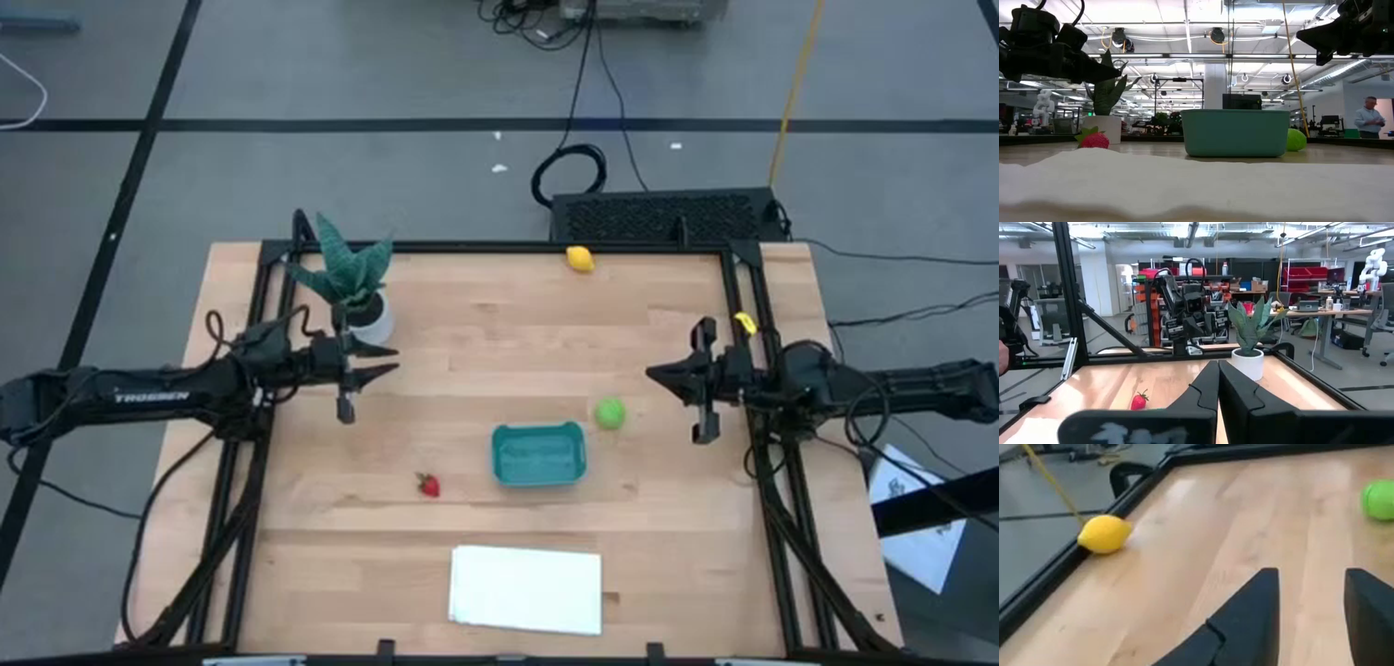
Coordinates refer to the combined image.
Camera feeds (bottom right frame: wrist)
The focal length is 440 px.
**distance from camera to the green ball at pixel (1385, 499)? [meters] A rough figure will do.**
0.41 meters

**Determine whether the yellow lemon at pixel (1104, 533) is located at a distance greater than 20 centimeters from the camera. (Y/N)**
Y

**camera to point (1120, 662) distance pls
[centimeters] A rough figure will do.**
35 centimeters

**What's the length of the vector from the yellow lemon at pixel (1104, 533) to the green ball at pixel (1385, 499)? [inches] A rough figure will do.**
12 inches

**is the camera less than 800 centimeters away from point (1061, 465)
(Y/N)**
Y

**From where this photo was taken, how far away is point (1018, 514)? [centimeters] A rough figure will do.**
311 centimeters

